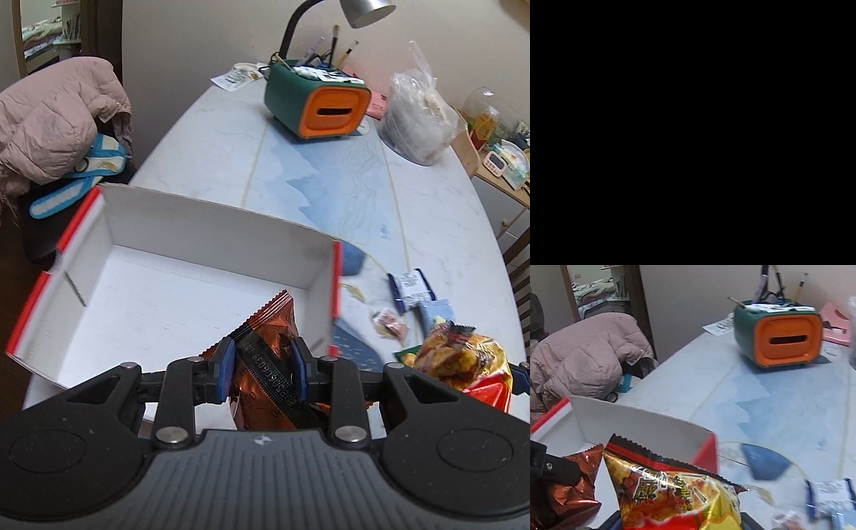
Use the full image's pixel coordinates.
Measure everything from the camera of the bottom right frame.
[INFO] distance from camera to the box at 643,429: 40.8 centimetres
[INFO] closest between the brown bag at 564,496 and the spot at pixel 721,396: the brown bag at 564,496
[INFO] lens-to-spot at pixel 620,477 distance: 12.4 centimetres
